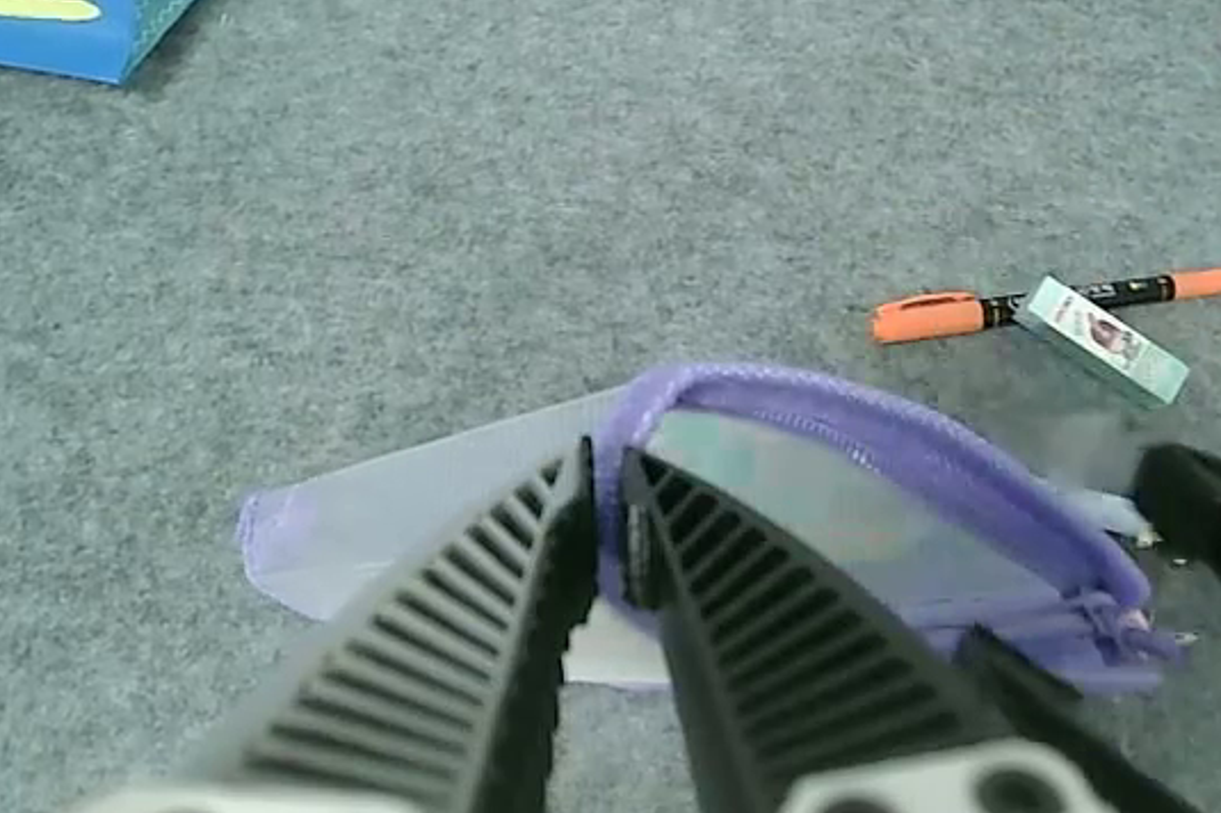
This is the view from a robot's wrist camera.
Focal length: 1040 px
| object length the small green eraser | 5.2 cm |
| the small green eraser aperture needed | 1.7 cm |
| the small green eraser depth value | 30.7 cm |
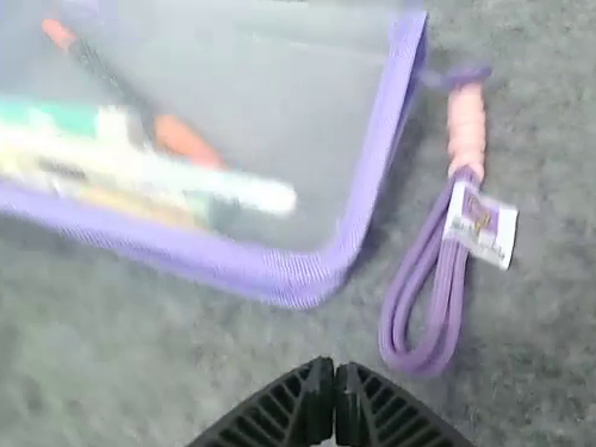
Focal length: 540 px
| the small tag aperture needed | 2.9 cm |
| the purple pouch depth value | 24.1 cm |
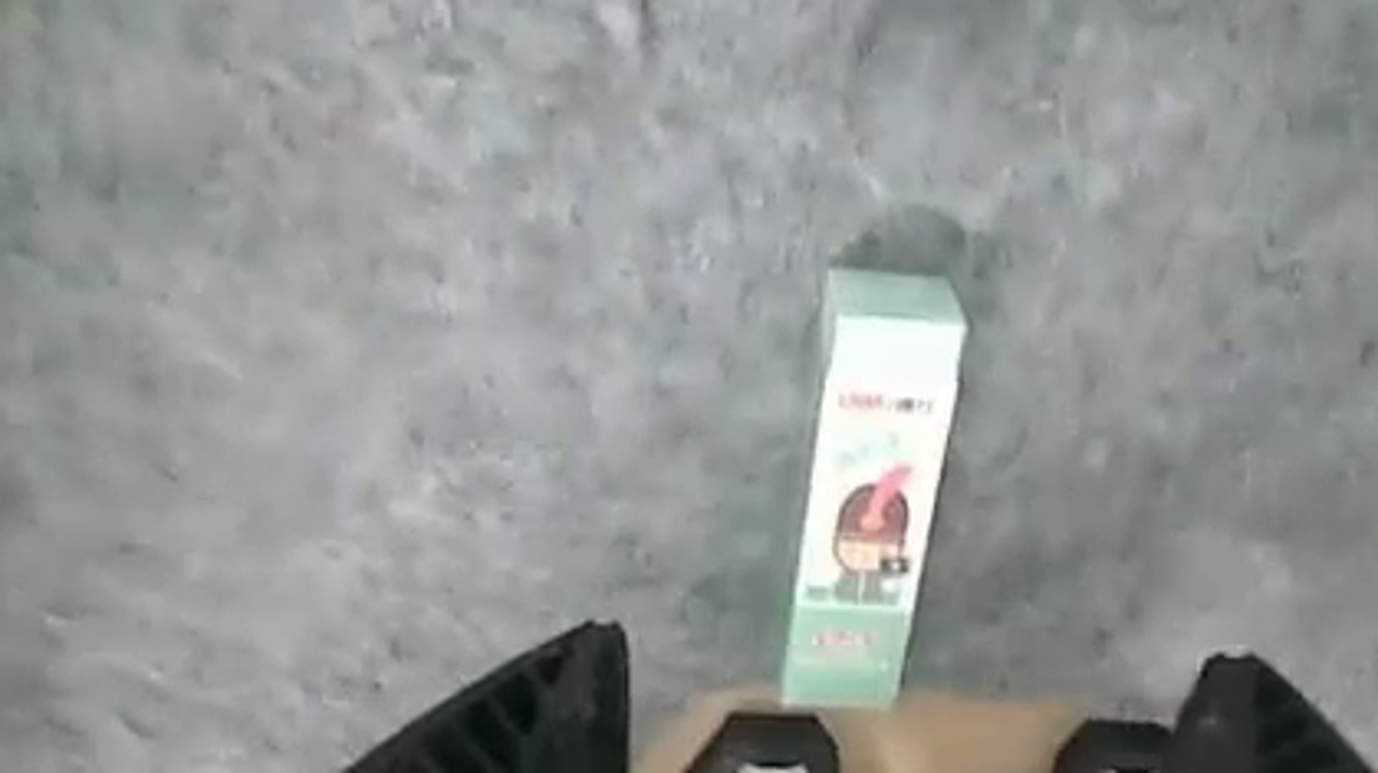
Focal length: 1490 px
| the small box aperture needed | 1.6 cm |
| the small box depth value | 18.1 cm |
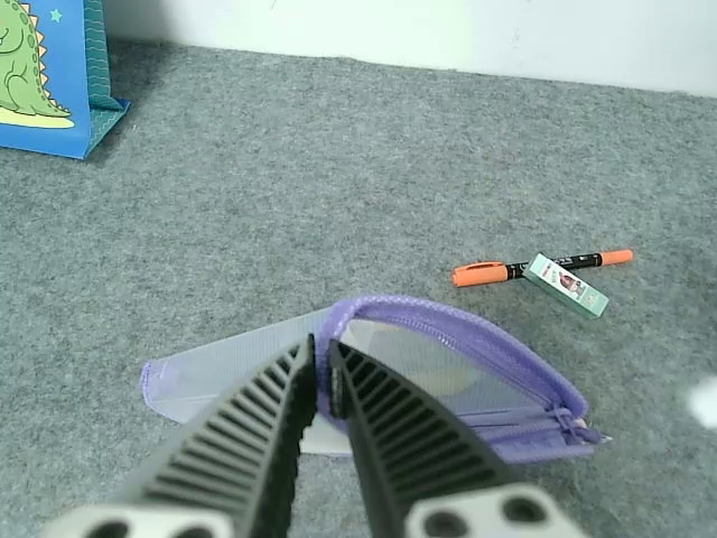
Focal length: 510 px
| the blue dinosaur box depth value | 31.2 cm |
